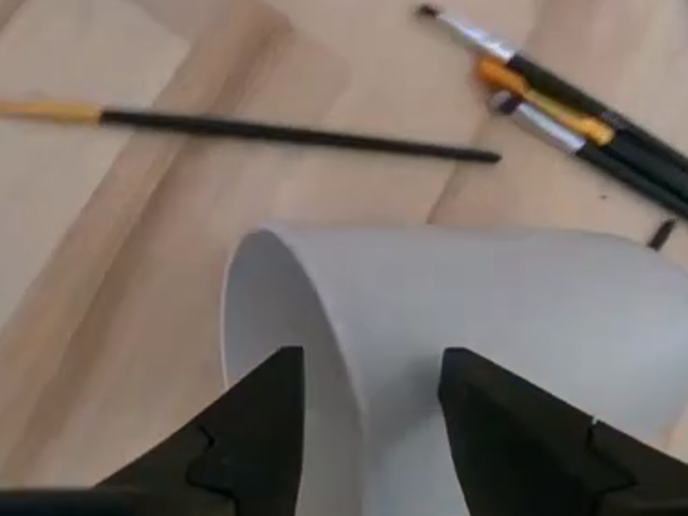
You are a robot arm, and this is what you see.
Input: If I put my fingers on the left side of the thin paintbrush at (x=63, y=112), from the camera's view, are they between the thin paintbrush at (x=63, y=112) and the white cup at (x=564, y=303)?
[a] no
[b] yes
Output: [a] no
Input: If a wiper moved leftward across the whole photo, which would it pass later, the white cup at (x=564, y=303) or the thin paintbrush at (x=63, y=112)?
[a] the thin paintbrush
[b] the white cup
Output: [a] the thin paintbrush
